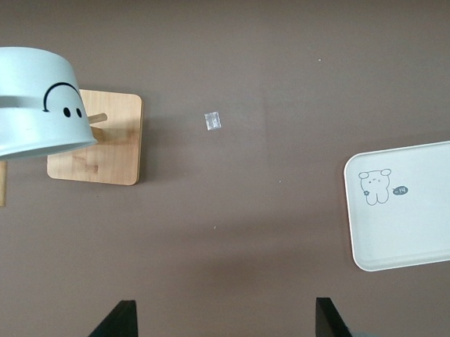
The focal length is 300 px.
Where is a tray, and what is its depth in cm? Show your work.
Location: (421, 201)
Endpoints: (416, 145), (433, 262)
Span in the image = √((433 − 416)² + (262 − 145)²) = 118 px
Physical span ≈ 21.9 cm
Distance from the camera = focal length × physical span ÷ span in the image = 300 × 21.9 ÷ 118 = 55.7 cm
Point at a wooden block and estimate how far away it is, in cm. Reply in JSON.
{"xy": [109, 162], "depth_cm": 54.0}
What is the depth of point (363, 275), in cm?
56.5
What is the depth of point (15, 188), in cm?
55.0
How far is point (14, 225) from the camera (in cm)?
55.5
